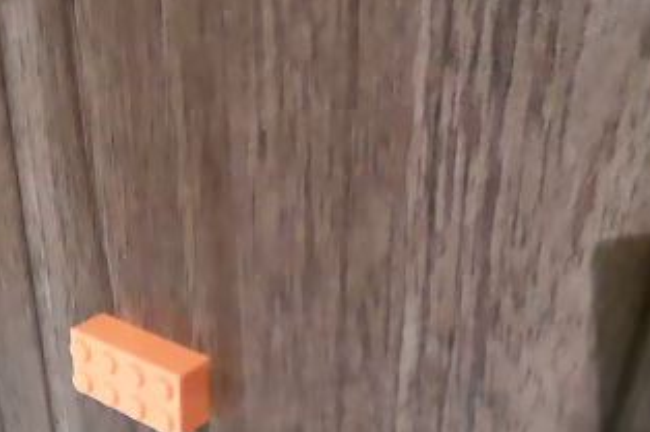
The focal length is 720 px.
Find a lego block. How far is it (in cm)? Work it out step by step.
Location: (137, 373)
Endpoints: (71, 347), (208, 405)
Apparent span = √((208 − 71)² + (405 − 347)²) = 149 px
Actual span ≈ 3.6 cm
Distance from the camera = focal length × actual span ÷ apparent span = 720 × 3.6 ÷ 149 = 17.4 cm
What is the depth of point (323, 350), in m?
0.14
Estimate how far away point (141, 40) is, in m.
0.14
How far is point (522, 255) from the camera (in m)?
0.11
